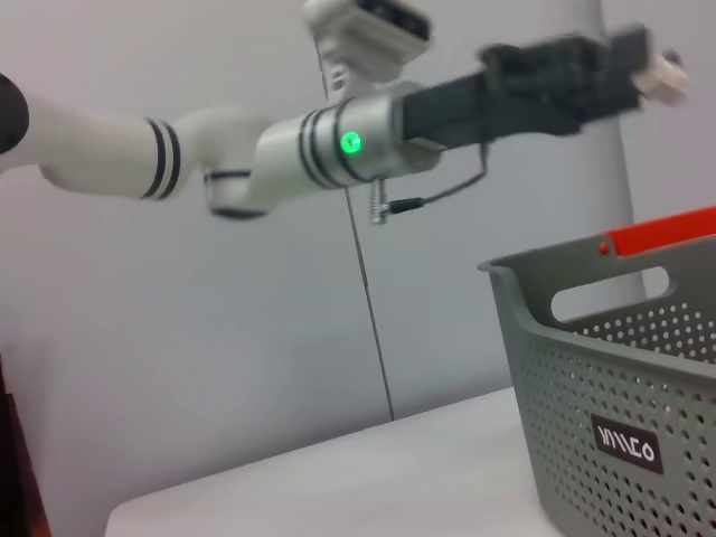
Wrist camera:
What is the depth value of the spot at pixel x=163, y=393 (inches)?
Roughly 30.7 inches.
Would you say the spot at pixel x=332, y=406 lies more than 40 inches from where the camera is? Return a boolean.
False
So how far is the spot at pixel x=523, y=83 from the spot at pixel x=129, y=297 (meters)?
Approximately 0.523 meters.
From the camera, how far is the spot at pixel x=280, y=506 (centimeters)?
Estimated at 63.8 centimeters.
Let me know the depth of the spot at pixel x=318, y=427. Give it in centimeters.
It's about 82.6 centimeters away.
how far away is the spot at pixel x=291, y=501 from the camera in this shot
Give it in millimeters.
Roughly 641 millimeters from the viewpoint.
